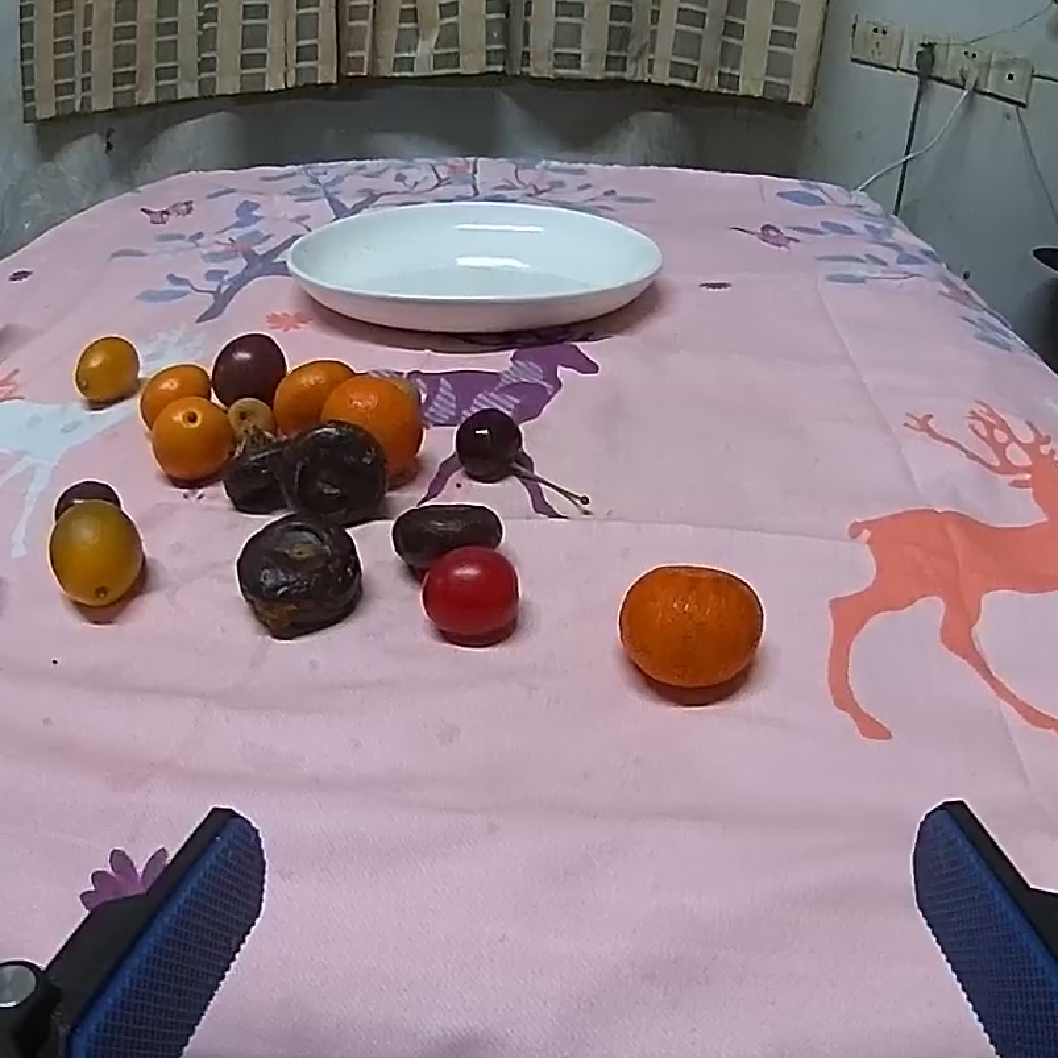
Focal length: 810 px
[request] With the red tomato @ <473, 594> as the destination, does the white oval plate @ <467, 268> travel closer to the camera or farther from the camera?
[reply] Closer.
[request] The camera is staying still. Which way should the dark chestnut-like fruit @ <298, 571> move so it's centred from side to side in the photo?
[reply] Right.
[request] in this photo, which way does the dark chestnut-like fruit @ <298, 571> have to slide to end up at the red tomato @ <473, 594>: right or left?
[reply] Right.
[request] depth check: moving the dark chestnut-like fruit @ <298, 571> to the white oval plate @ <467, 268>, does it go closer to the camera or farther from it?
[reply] Farther.
